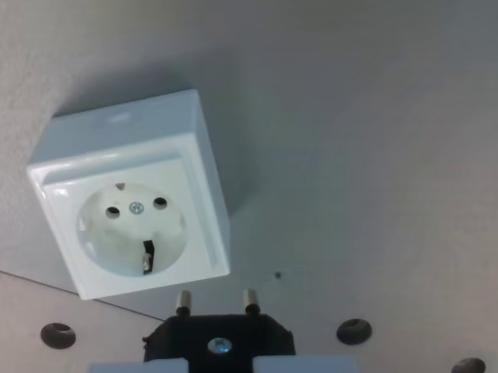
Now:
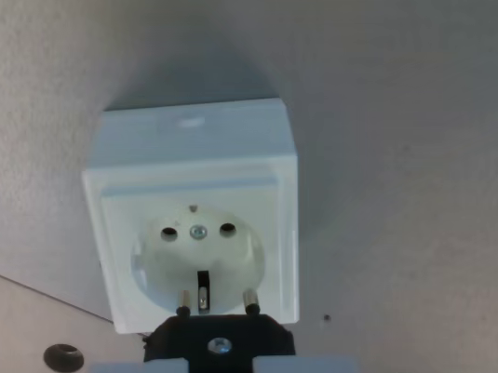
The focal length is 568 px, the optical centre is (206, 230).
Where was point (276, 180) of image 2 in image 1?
[181, 156]
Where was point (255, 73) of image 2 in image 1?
[170, 70]
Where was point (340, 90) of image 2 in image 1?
[244, 75]
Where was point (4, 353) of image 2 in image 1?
[7, 337]
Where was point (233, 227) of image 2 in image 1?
[164, 200]
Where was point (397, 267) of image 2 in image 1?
[328, 222]
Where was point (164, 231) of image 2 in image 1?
[108, 210]
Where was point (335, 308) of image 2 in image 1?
[282, 265]
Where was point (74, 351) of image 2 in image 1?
[68, 329]
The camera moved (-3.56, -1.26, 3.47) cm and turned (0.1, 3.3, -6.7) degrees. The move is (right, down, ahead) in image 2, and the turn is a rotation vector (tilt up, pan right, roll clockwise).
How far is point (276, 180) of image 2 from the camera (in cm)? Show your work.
Same point in image 1: (181, 156)
Lens distortion: small
Corrected for the turn = (181, 156) rotated by (-0.1, -3.3, 6.7) degrees = (157, 152)
Shift in x = 157 − 276 = -119 px
Pixels from centre = 157 − 206 = -49 px
Depth = (focal length × move right − pixels from centre × move ahead) ÷ shift = (568 × (-3.56) − (-49) × 3.47) ÷ (-119) = (-2022.08 − (-170.03)) ÷ (-119) = -1852.05 ÷ (-119) = 15.6 cm
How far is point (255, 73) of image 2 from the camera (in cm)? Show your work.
Same point in image 1: (170, 70)
Lens distortion: small
Corrected for the turn = (170, 70) rotated by (-0.1, -3.3, 6.7) degrees = (156, 65)
Shift in x = 156 − 255 = -99 px
Pixels from centre = 156 − 206 = -50 px
Depth = (focal length × move right − pixels from centre × move ahead) ÷ shift = (568 × (-3.56) − (-50) × 3.47) ÷ (-99) = (-2022.08 − (-173.5)) ÷ (-99) = -1848.58 ÷ (-99) = 18.7 cm
